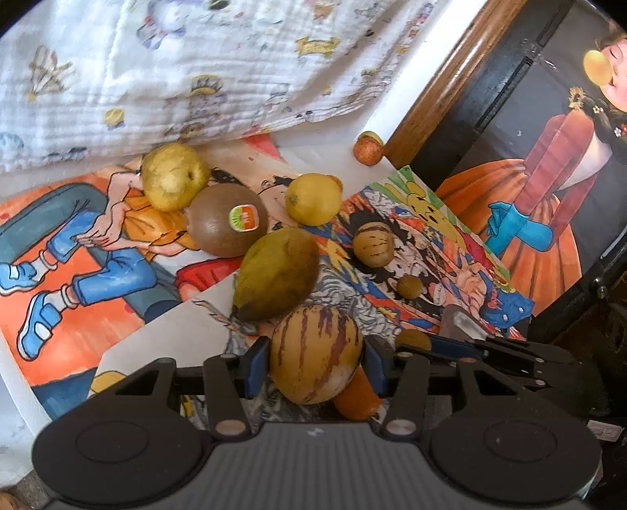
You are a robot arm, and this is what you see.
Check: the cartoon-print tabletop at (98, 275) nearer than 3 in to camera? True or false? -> False
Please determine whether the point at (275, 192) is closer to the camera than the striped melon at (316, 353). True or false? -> False
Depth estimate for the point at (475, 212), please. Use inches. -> 31.1 in from the camera.
